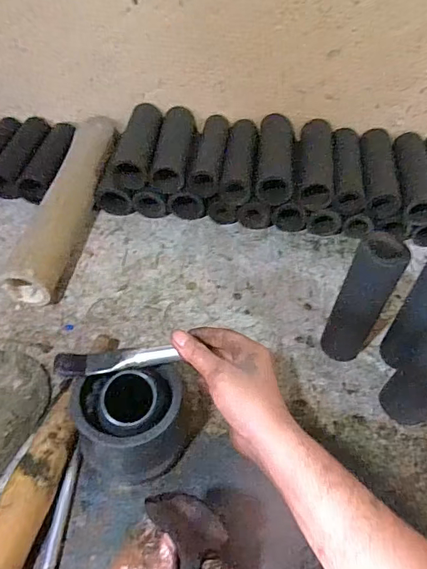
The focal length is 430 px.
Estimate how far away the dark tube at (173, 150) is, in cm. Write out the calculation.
Endpoints: (183, 107), (163, 194)
Real span ~ 15.2 cm
Apparent span = sqrt((183 - 163)**2 + (194 - 107)**2) = 89 px
Distance = focal length * real span / apparent span = 430 * 15.2 / 89 = 73.4 cm
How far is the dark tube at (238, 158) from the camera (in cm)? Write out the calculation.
Endpoints: (242, 119), (233, 206)
Real span ~ 14.8 cm
Apparent span = sqrt((242 - 233)**2 + (206 - 119)**2) = 87 px
Distance = focal length * real span / apparent span = 430 * 14.8 / 87 = 73.1 cm
